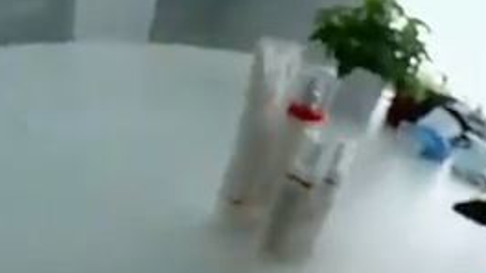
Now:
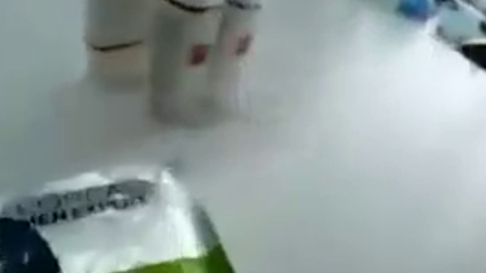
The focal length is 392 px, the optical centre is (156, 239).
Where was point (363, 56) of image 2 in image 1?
[395, 204]
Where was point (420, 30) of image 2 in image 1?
[438, 172]
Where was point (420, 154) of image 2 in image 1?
out of view
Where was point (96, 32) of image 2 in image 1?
[235, 190]
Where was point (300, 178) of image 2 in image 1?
out of view
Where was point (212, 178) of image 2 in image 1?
out of view
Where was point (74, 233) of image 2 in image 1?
out of view
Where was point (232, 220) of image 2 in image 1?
out of view
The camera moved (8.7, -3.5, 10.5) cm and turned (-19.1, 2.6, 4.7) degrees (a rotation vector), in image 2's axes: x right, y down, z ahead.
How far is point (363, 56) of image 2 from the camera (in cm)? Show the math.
In image 1: (395, 204)
Lens distortion: too large to triangulate
Depth ≈ 37.9 cm
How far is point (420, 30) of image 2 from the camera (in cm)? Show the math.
In image 1: (438, 172)
Lens distortion: too large to triangulate
Depth ≈ 55.1 cm
